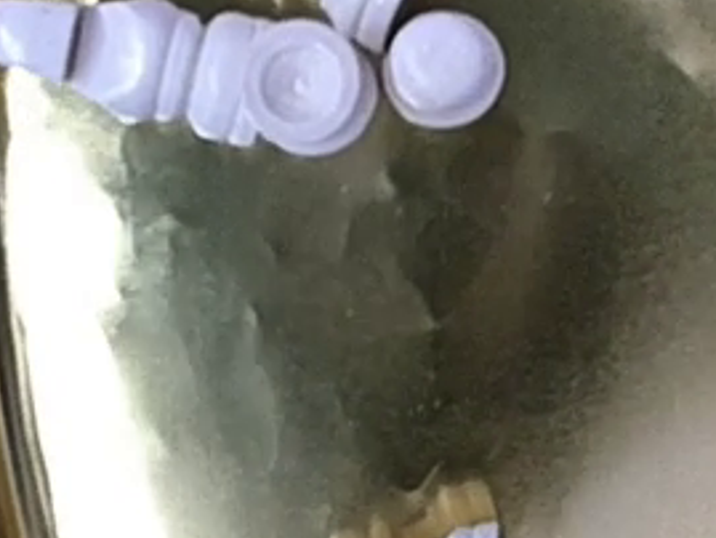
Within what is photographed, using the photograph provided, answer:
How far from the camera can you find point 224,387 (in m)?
0.131

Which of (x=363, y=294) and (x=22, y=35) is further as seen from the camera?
(x=363, y=294)

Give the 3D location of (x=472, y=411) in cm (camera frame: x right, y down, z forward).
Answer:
(1.7, 2.1, 13.0)

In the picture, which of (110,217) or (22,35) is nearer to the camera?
(22,35)

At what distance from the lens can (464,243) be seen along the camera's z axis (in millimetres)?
127

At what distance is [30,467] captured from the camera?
0.438ft

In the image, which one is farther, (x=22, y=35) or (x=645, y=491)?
(x=645, y=491)

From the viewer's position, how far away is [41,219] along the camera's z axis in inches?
5.06

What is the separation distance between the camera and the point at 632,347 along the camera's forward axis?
128mm

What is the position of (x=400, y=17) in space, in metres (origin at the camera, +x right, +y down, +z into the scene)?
(0.006, -0.033, 0.115)

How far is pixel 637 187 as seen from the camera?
125mm

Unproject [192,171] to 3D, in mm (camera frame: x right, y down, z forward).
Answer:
(-23, -14, 127)

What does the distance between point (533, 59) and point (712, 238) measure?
0.036m

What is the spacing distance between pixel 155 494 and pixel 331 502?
0.027 meters

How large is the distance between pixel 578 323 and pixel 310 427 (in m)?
0.042

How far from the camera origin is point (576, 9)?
0.122m

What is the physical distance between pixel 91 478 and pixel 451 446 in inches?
2.19

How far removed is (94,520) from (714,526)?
0.322ft

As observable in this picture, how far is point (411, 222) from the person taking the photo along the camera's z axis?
0.127m

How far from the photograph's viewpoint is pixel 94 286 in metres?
0.130

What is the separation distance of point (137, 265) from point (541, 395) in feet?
0.203
